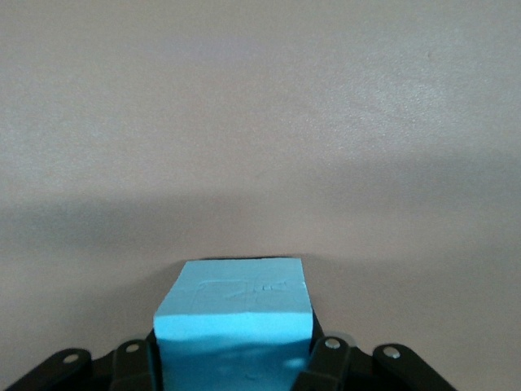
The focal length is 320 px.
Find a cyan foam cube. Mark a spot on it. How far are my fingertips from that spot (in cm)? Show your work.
Where the fingertips would meet: pixel (241, 311), depth ≈ 16.4 cm
Cyan foam cube: pixel (234, 318), depth ≈ 12.2 cm
Ahead = object depth - fingertip depth = 12.2 - 16.4 = -4.2 cm
Right of the fingertips ≈ 0.0 cm
Down from the fingertips ≈ -1.3 cm
Straight-line distance = √(ahead² + right² + down²) = √((-4.2)² + 0.0² + (-1.3)²) = 4.4 cm
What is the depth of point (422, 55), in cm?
17.2
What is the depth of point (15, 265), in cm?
17.7
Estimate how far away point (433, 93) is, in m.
0.174
